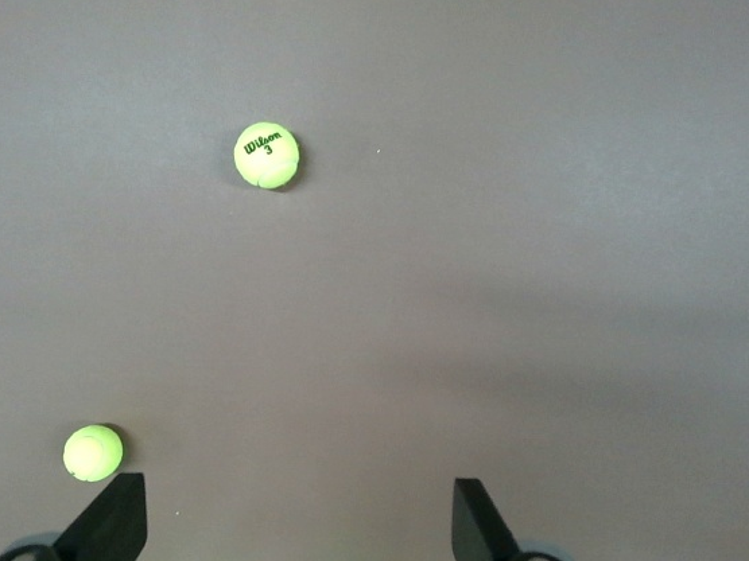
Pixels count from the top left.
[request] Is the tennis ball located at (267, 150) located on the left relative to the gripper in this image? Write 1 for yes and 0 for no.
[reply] 1
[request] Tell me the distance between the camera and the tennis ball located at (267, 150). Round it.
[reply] around 0.54m
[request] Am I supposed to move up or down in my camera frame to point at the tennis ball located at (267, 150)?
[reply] up
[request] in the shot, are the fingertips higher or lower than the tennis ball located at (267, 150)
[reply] lower
